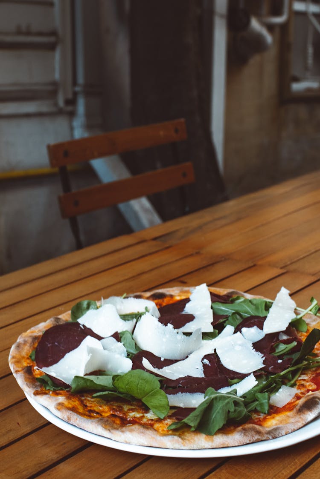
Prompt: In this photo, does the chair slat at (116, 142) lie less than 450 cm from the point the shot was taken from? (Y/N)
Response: Y

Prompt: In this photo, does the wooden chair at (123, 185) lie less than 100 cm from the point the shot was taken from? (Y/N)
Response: N

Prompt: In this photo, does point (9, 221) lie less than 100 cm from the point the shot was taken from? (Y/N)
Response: N

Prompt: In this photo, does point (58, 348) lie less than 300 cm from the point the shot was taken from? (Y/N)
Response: Y

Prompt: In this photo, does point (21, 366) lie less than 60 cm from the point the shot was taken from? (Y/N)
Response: N

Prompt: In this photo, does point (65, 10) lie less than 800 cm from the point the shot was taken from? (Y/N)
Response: Y

